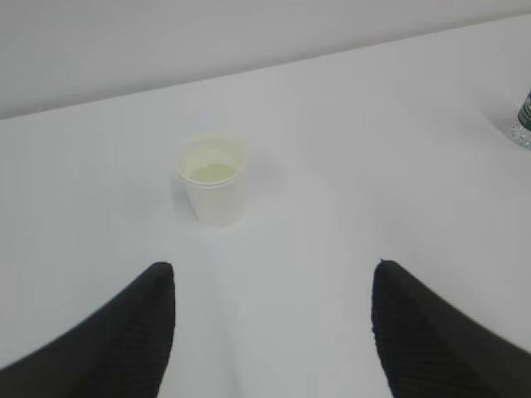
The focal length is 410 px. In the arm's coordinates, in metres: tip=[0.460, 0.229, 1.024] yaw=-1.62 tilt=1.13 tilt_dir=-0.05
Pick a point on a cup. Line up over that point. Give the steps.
Cup: pixel (211, 162)
Spot straight below the gripper: below the image
Offset right in the image ≈ -0.068 m
Offset up in the image ≈ 0.283 m
Image right, in the arm's axes = (cos(yaw), sin(yaw)) = (cos(-1.62), sin(-1.62)) = (-0.049, -0.999)
Image up, in the arm's axes = (-sin(yaw), cos(yaw)) = (0.999, -0.049)
Move = offset right × image right + offset up × image up = -0.068 × (-0.049, -0.999) + 0.283 × (0.999, -0.049) = (0.286, 0.054) m
Target = tip + move = (0.460, 0.229) + (0.286, 0.054) = (0.746, 0.283) m
Distance to move = √(0.286² + 0.054²) = 0.291 m
Lined up to begin with (within 0.02 m)? 0.291 ≥ 0.02, so no
